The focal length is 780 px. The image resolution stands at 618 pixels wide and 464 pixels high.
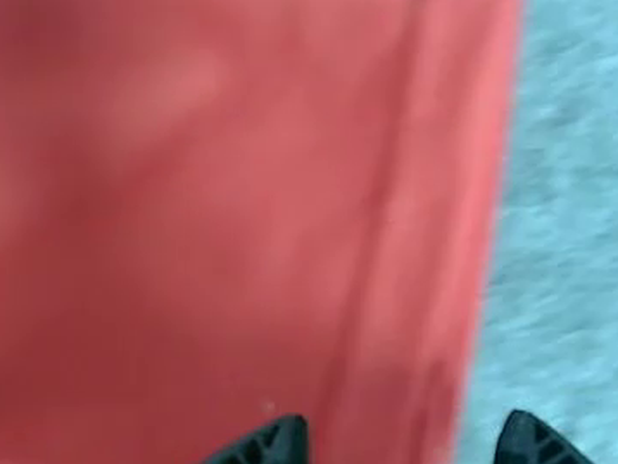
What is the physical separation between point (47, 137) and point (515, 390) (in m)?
0.12

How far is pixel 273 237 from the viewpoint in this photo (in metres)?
0.17

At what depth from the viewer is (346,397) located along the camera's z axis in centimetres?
15.4

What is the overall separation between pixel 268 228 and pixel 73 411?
0.185 ft

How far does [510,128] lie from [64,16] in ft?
0.34

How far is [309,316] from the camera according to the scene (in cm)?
16.0

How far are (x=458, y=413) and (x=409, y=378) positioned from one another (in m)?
0.01

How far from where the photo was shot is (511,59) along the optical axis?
0.535 ft

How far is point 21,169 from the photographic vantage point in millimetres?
184

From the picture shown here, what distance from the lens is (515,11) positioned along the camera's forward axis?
0.543 feet

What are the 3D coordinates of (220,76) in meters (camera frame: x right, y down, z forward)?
(-0.019, -0.034, 0.178)

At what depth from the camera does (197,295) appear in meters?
0.17

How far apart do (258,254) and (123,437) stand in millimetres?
47

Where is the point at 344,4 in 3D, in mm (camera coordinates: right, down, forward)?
(8, -49, 175)

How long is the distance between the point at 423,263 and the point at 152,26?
8.2 cm

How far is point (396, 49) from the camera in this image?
16.9 centimetres

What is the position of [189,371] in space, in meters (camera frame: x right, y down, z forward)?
(-0.025, 0.029, 0.165)

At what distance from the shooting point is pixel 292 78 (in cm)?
17.5
